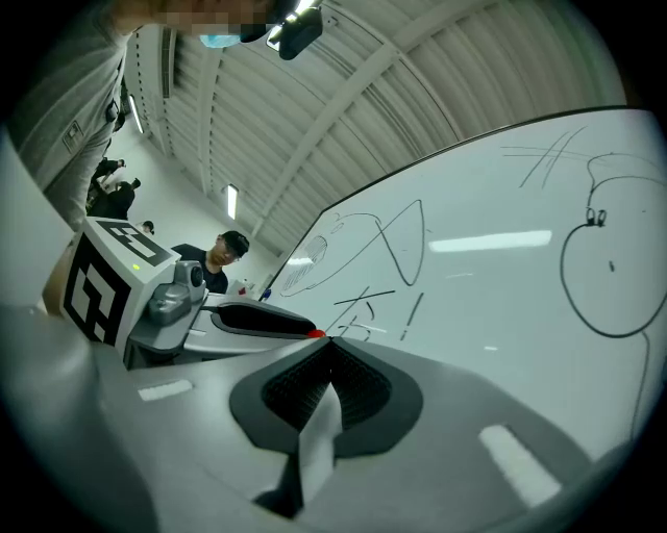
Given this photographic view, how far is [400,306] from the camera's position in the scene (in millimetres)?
138

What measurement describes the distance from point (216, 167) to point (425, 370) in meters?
3.82

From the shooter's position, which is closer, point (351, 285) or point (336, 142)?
point (351, 285)

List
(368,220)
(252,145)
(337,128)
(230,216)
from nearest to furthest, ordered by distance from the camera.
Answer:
(368,220), (337,128), (252,145), (230,216)

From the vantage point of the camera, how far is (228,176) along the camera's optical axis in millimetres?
2452

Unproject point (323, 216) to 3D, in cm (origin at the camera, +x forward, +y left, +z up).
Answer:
(55.4, 3.7, 17.3)

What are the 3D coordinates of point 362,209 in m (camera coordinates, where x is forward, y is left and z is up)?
(0.349, -0.065, 0.125)

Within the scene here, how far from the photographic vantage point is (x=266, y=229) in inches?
140.18

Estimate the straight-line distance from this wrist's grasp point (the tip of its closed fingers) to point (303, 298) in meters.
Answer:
0.17

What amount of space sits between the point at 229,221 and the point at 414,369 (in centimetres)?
430.6

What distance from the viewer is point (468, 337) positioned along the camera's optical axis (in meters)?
0.08

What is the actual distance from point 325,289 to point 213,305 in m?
0.16

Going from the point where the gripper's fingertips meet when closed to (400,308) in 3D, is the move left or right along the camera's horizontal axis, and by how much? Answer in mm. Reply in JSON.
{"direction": "right", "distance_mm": 69}

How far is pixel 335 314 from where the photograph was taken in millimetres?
192

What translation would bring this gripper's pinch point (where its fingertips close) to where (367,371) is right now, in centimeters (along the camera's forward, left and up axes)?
(-3.6, -2.4, -0.2)

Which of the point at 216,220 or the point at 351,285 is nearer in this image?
the point at 351,285

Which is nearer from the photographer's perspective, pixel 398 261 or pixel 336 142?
pixel 398 261

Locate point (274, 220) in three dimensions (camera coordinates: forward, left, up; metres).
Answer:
(3.041, 1.211, 0.895)

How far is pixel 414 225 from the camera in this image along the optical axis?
0.633ft

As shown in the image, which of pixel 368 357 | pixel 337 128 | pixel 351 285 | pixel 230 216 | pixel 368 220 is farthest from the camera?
pixel 230 216

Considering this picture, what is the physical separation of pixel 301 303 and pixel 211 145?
134.83 inches

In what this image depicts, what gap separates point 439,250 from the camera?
14.4 centimetres

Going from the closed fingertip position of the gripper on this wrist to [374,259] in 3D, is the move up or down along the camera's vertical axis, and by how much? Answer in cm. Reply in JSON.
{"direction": "up", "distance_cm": 5.9}

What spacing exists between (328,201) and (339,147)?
782mm

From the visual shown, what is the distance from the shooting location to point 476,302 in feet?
0.30

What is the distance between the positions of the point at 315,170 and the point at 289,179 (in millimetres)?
467

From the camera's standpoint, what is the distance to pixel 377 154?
52.41 inches
